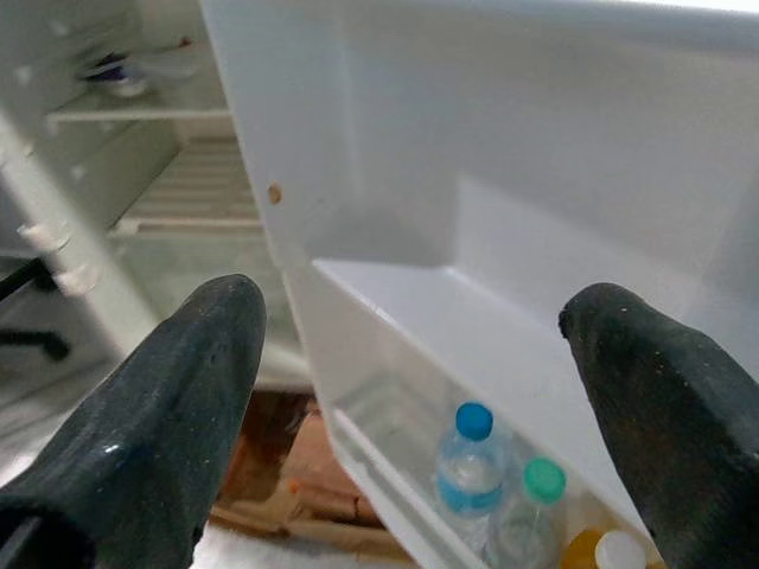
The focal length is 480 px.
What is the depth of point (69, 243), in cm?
64.8
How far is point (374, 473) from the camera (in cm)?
52.8
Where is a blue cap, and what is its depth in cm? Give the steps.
Position in the image: (472, 415)
Endpoints: (455, 421), (492, 421)
Size in the image = 492 − 455 = 37 px
Physical size ≈ 3.0 cm
Distance from the camera = focal length × physical size ÷ size in the image = 480 × 3.0 ÷ 37 = 38.9 cm
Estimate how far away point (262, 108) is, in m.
0.322
